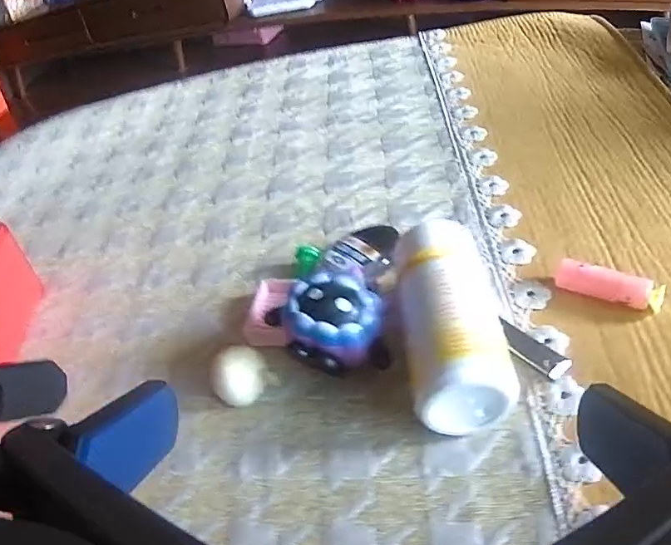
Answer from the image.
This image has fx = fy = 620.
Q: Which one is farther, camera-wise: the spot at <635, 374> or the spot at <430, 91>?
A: the spot at <430, 91>
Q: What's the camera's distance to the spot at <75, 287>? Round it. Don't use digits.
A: forty-two centimetres
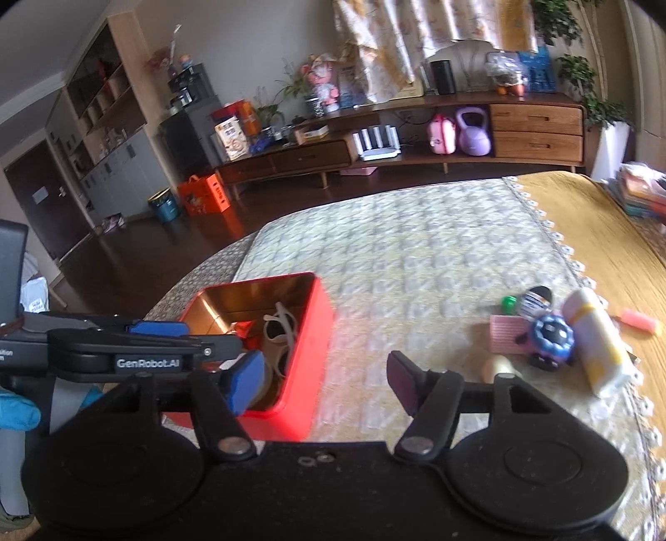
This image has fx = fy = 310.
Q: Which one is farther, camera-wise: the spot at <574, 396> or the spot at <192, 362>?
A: the spot at <574, 396>
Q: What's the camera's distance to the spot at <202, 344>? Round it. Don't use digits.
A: nineteen centimetres
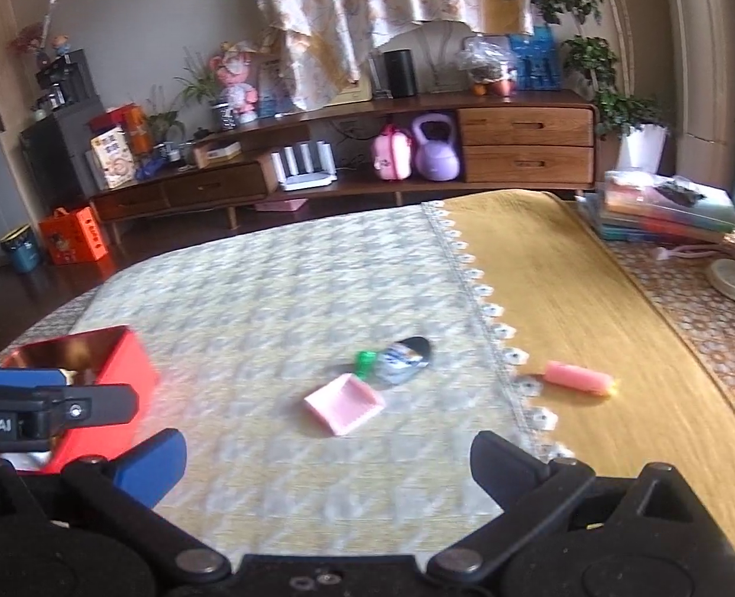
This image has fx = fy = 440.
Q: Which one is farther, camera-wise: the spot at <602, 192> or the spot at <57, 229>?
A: the spot at <57, 229>
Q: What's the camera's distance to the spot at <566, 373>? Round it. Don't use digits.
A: thirty-one centimetres
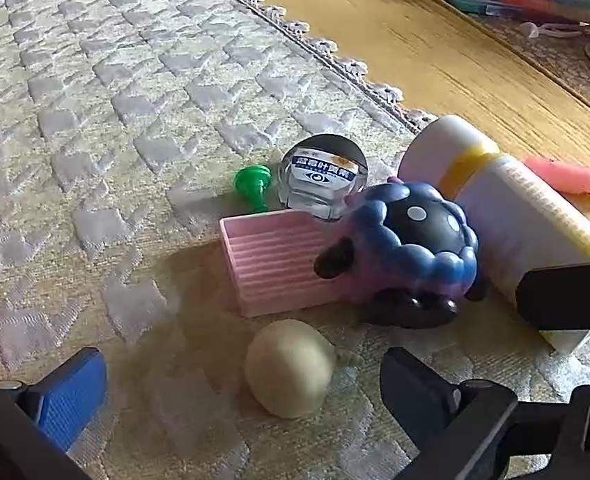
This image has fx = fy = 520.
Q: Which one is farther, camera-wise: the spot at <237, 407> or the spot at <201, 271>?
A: the spot at <201, 271>
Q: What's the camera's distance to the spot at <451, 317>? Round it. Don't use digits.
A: seventeen centimetres
